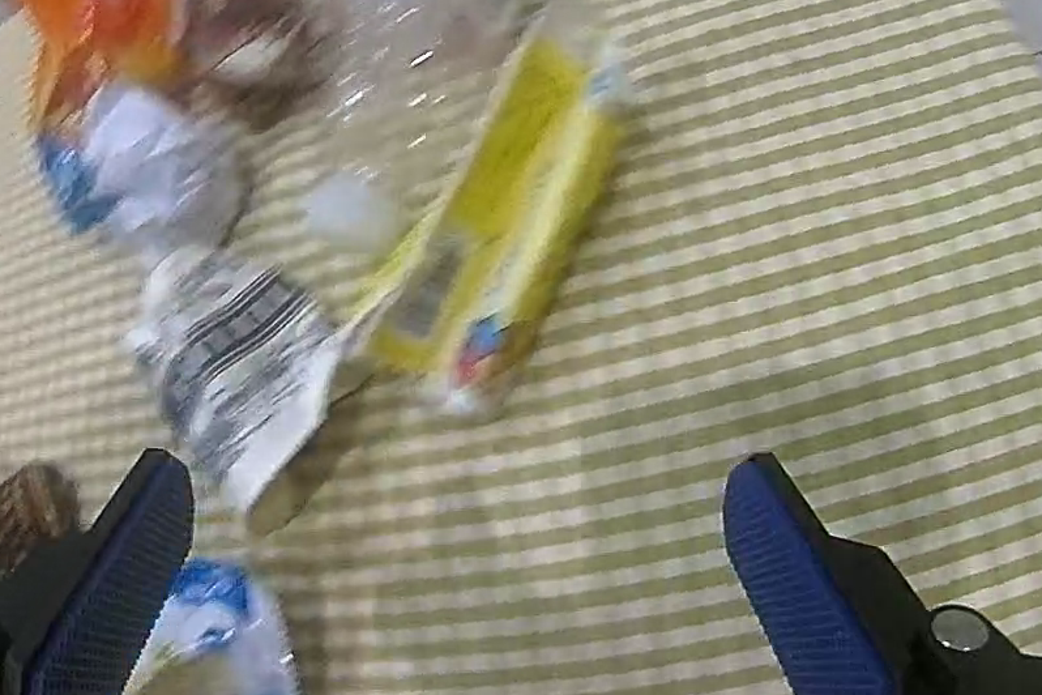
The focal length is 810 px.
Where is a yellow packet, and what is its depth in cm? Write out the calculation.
Position in the image: (458, 298)
Endpoints: (413, 374), (615, 46)
Size in the image = √((615 − 413)² + (374 − 46)²) = 385 px
Physical size ≈ 12.1 cm
Depth = focal length × physical size / size in the image = 810 × 12.1 / 385 = 25.5 cm
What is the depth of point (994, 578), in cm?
17.4
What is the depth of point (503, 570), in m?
0.233
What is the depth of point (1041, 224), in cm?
20.3
